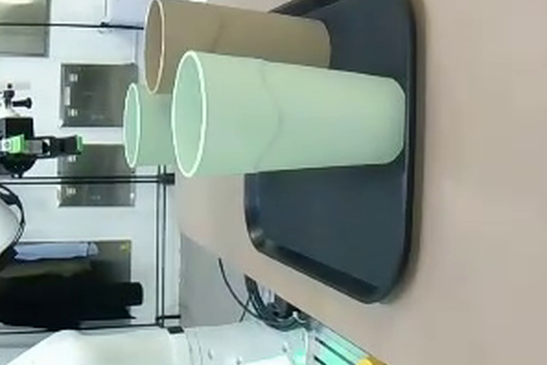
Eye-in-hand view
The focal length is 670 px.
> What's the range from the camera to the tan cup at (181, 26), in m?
0.539 metres.
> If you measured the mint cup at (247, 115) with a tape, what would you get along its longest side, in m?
0.171 metres.
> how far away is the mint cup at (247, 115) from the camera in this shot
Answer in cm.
42.4 centimetres.
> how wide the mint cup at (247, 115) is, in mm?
71 millimetres.
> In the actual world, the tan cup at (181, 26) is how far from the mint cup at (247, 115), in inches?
6.0 inches.
